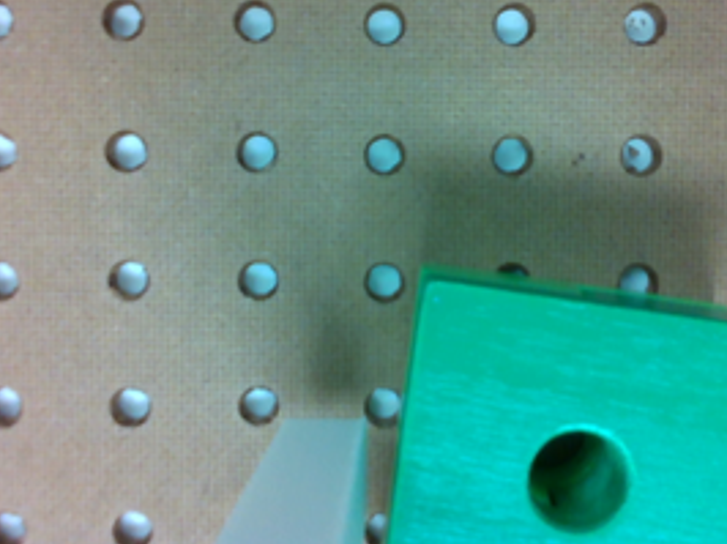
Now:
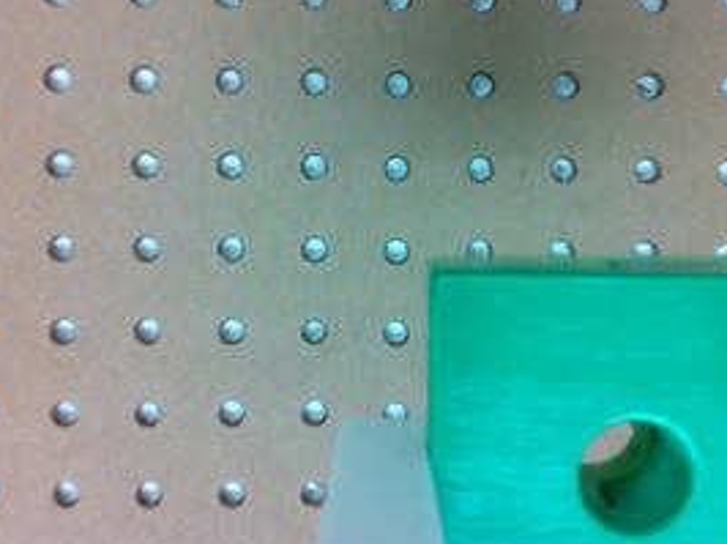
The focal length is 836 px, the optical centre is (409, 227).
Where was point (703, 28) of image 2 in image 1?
out of view
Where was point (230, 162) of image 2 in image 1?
[127, 146]
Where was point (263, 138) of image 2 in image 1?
[177, 108]
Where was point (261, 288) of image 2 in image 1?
[176, 339]
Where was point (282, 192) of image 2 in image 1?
[208, 192]
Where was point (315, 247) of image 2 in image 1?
[260, 275]
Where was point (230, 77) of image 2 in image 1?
[124, 14]
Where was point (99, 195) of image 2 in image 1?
out of view
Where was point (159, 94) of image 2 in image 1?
[13, 40]
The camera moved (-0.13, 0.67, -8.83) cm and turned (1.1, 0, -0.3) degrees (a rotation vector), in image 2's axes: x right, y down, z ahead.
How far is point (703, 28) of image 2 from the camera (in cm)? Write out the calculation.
Match in image 1: out of view, so can't triangulate
Depth ≈ 25.2 cm
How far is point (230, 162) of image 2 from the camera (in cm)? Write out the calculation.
Match in image 1: (127, 146)
Lens distortion: small
Corrected for the turn = (127, 146) rotated by (-1.1, 0, 0.3) degrees = (128, 161)
Disparity in x = 128 − 230 = -102 px
Pixels from centre = 128 − 409 = -281 px
Depth = (focal length × move right − pixels from centre × move ahead) ÷ disparity = (836 × (-0.13) − (-281) × (-8.83)) ÷ (-102) = (-108.68 − 2481.23) ÷ (-102) = -2589.91 ÷ (-102) = 25.4 cm
